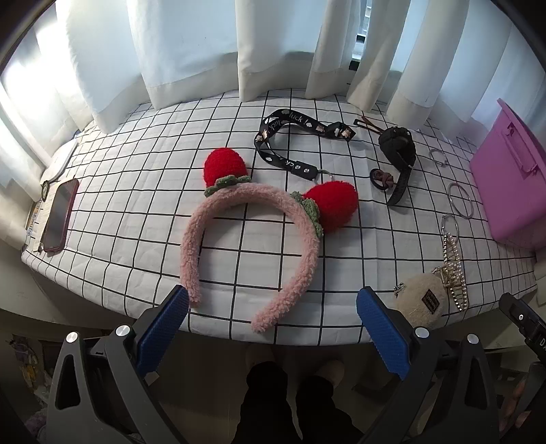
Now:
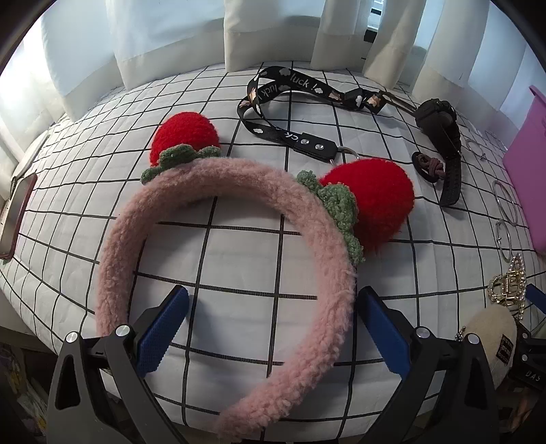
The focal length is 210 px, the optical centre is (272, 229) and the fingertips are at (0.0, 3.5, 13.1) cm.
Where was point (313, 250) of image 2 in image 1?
[299, 230]
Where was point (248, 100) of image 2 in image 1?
[261, 136]
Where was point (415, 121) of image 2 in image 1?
[379, 143]
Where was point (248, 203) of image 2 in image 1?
[266, 206]
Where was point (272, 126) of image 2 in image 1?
[277, 156]
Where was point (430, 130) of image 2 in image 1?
[387, 152]
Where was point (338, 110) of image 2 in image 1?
[322, 139]
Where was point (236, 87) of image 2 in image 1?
[250, 119]
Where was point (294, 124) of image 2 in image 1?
[291, 153]
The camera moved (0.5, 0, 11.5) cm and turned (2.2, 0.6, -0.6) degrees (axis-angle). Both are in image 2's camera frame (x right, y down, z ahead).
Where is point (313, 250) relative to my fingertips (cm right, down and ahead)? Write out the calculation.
Same point in image 1: (299, 230)
Lens distortion: small
With the camera's turn undone = (299, 230) rotated by (-2.2, -0.6, 0.6) degrees = (297, 238)
Parallax in x = 297 − 313 = -16 px
Pixels from centre = 297 − 272 = 25 px
Depth = (focal length × move right − pixels from centre × move ahead) / parallax = (210 × 0.5 − 25 × 11.5) / (-16) = (105 − 287.5) / (-16) = -182.5 / (-16) = 11.4 cm
Right of the camera = (x − centre x) × depth / focal length = (313 − 272) × 11.4 / 210 = 2.2 cm
Down from the camera = (y − centre y) × depth / focal length = (250 − 229) × 11.4 / 210 = 1.1 cm
From the fingertips = (right, down, depth) − fingertips = (2.2, 1.1, 11.4) − (0.0, 3.5, 13.1) = (2.2, -2.4, -1.7) cm
If I closed now, would that point be between the fingertips? no
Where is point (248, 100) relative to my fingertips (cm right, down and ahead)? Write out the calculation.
Same point in image 1: (261, 136)
Lens distortion: too large to triangulate
Depth by eye ≈ 17.7 cm
Right of the camera ≈ -2.4 cm
Down from the camera ≈ -12.6 cm
From the fingertips = (right, down, depth) − fingertips = (-2.4, -12.6, 17.7) − (0.0, 3.5, 13.1) = (-2.4, -16.1, 4.6) cm
If I closed now, would that point be between the fingertips? no
